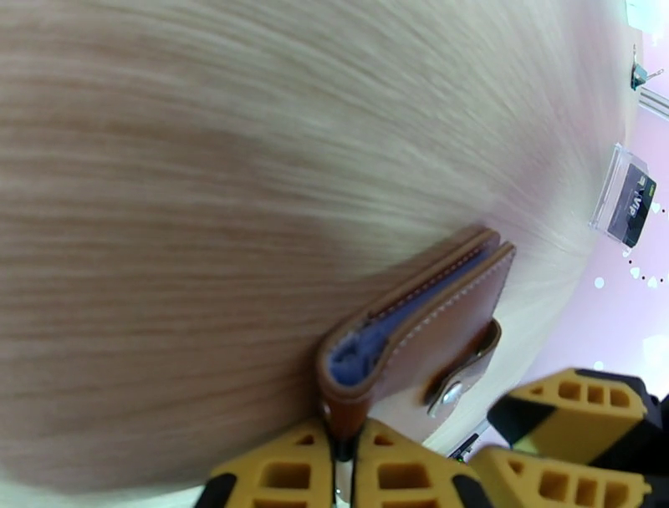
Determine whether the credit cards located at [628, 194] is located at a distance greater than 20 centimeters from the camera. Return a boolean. True
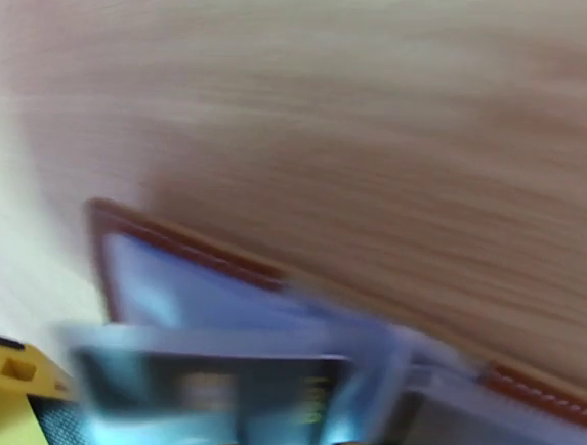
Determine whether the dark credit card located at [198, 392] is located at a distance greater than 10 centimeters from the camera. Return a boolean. False
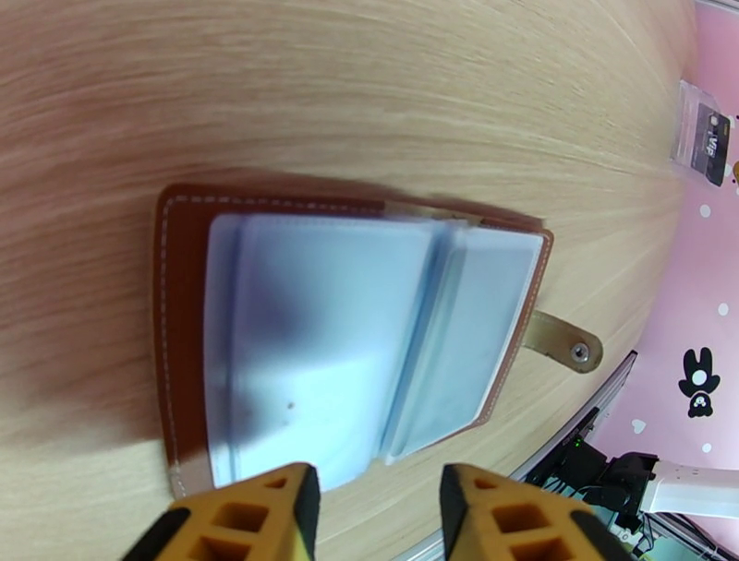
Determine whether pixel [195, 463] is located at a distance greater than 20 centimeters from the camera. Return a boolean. False
